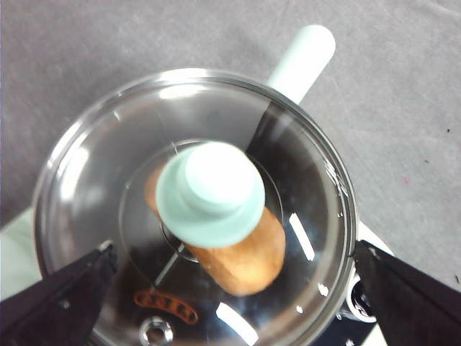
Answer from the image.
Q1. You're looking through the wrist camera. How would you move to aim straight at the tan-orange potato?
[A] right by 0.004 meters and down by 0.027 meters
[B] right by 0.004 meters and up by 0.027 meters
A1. [A] right by 0.004 meters and down by 0.027 meters

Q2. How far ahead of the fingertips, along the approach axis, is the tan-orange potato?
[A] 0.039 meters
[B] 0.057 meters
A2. [A] 0.039 meters

